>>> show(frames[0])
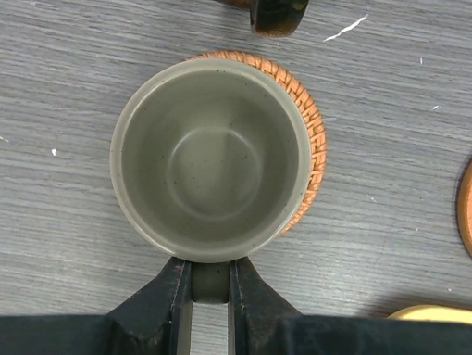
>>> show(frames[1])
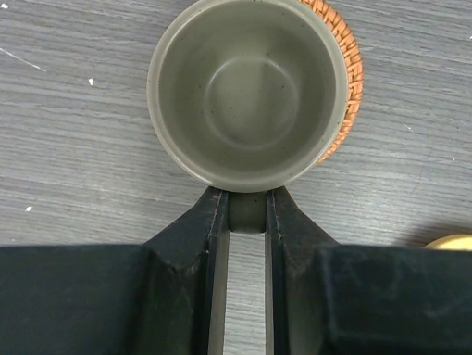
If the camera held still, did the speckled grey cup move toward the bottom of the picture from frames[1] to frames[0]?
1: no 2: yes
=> 2
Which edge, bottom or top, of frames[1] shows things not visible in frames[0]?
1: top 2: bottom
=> 2
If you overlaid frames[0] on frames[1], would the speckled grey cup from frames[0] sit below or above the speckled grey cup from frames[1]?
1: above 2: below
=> 2
